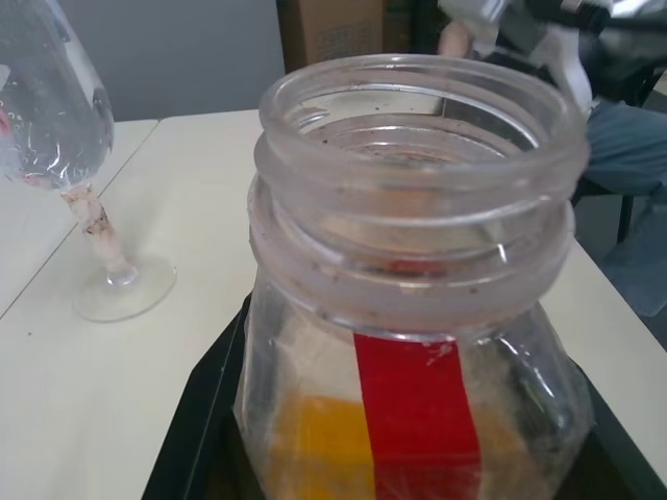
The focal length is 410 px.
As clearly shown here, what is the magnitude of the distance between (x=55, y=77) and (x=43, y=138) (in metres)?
0.033

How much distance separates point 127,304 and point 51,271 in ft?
0.310

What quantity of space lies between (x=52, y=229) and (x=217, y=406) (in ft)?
1.304

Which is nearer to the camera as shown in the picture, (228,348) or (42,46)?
(228,348)

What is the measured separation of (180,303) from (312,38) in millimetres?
726

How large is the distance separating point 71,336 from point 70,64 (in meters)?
0.171

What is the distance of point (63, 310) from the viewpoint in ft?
0.959

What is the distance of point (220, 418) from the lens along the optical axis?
0.206 feet

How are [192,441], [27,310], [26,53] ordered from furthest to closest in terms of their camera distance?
[27,310] → [26,53] → [192,441]

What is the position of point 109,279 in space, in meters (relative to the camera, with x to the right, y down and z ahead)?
(-0.163, 0.021, 0.301)

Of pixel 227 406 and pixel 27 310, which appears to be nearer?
pixel 227 406

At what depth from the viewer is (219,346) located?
7.6 cm

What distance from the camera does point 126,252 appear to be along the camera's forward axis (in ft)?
1.127

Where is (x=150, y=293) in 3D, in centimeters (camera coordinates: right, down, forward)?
(-13.0, 3.1, 29.6)

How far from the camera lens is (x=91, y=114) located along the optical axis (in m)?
0.223

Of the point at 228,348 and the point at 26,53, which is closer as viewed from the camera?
the point at 228,348

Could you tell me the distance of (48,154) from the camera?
0.221 meters

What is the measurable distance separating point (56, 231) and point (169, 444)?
39.3 cm

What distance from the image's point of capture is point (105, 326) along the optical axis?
0.908 ft

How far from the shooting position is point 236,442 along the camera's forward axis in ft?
0.207

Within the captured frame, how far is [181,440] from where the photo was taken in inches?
2.37

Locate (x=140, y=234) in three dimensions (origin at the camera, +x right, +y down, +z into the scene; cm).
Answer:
(-16.8, -1.4, 36.2)

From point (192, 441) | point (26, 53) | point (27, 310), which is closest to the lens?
point (192, 441)
